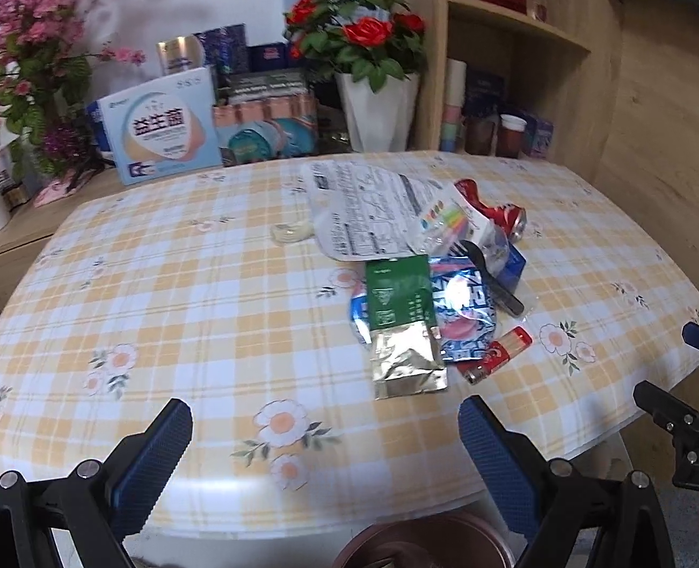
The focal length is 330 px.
the spot at pixel 259,362-the spot at pixel 520,320 closer to camera: the spot at pixel 259,362
estimated 3D distance, the spot at pixel 211,550 to the spot at pixel 259,362: 56 cm
the spot at pixel 211,550 vs the spot at pixel 305,282 depth delta: 13 cm
the spot at pixel 332,42 distance to camera: 48 cm
straight-line distance the spot at pixel 507,299 to the spot at pixel 332,42: 52 cm
point-to-point distance the spot at pixel 454,370–the spot at pixel 520,320: 10 cm
the spot at pixel 454,370 depth estimate: 26 cm
